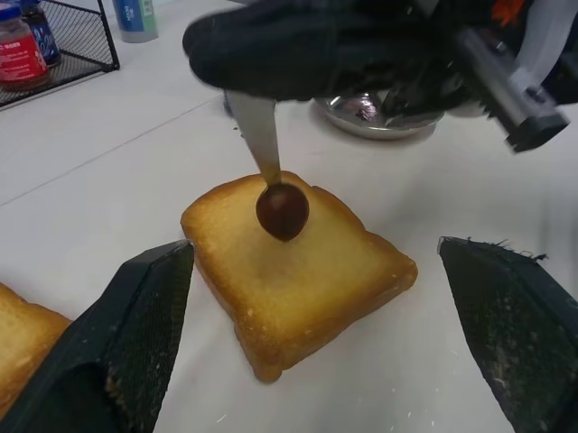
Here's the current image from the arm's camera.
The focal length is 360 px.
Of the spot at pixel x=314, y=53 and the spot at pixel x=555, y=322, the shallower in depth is the spot at pixel x=555, y=322.
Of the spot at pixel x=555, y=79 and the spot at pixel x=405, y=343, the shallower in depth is the spot at pixel x=555, y=79.
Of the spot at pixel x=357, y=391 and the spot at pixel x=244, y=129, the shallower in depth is the spot at pixel x=244, y=129.
